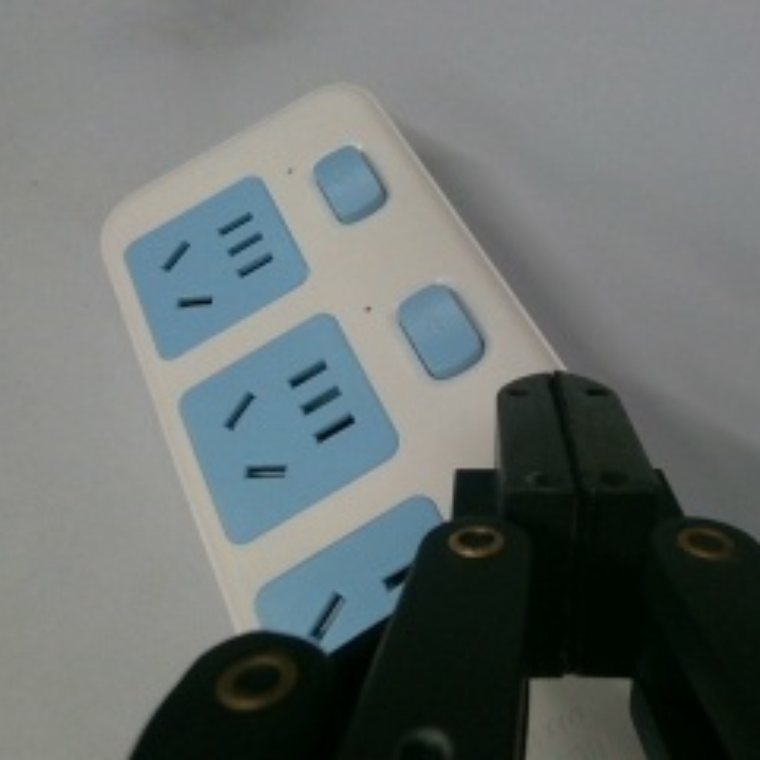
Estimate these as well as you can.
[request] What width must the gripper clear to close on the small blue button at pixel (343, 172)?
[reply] 1 centimetre
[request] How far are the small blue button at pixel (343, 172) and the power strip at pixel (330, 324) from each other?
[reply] 4 centimetres
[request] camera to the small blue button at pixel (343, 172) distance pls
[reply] 14 centimetres
